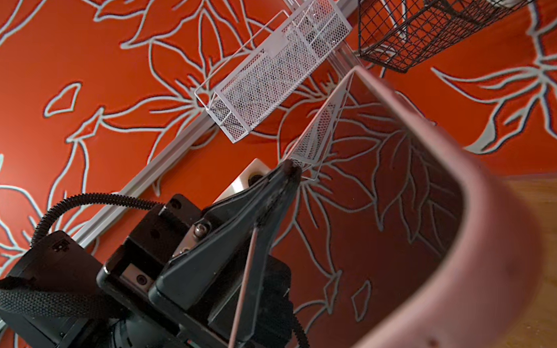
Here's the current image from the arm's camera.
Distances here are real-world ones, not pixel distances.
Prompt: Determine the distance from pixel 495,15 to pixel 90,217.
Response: Estimated: 25 inches.

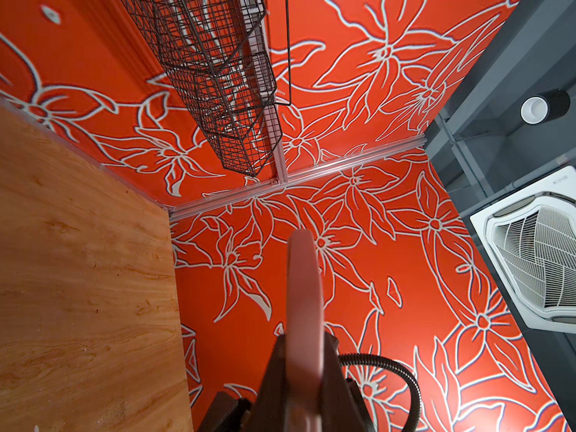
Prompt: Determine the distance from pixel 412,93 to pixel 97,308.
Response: Estimated: 33 inches.

